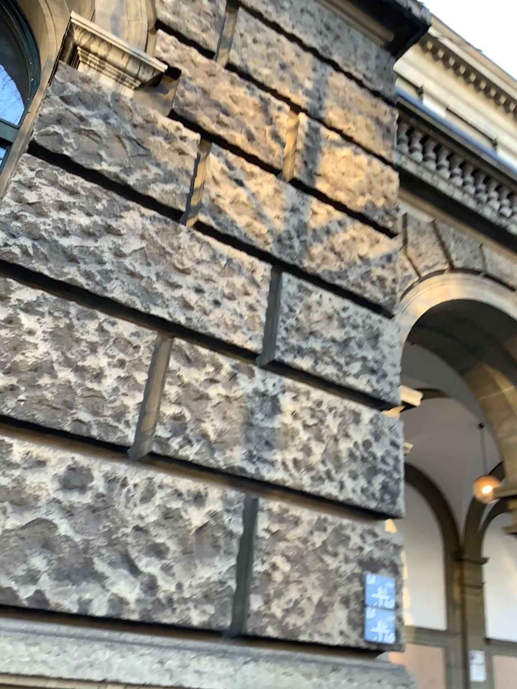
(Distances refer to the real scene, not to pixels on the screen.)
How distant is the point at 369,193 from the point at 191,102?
1080 millimetres

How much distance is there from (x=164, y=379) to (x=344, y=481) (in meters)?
0.86

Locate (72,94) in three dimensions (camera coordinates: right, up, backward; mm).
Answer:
(-739, 973, -2289)

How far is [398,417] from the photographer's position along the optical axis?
8.85 feet

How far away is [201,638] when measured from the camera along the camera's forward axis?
1813 millimetres

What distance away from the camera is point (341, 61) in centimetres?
352

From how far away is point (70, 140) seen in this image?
220 centimetres

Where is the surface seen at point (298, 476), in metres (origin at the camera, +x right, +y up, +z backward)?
(0.16, -0.54, -2.23)

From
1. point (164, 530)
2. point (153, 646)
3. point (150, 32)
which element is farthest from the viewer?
point (150, 32)

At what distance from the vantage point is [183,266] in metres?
2.30

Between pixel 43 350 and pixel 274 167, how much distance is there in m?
1.53

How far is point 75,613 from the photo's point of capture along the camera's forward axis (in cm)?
165

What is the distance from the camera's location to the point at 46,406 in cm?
181

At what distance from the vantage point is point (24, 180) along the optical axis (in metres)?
2.06

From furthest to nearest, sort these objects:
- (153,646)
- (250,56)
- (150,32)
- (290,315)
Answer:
(250,56) → (150,32) → (290,315) → (153,646)

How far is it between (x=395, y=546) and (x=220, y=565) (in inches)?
32.2

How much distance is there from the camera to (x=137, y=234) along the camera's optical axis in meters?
2.23

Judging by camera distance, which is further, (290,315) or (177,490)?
(290,315)

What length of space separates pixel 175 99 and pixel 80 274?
3.52ft

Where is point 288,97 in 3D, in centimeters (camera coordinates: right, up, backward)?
(17, 130, -309)

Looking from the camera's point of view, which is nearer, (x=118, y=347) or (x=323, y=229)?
(x=118, y=347)

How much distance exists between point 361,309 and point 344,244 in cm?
36

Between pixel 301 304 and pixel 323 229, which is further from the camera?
pixel 323 229
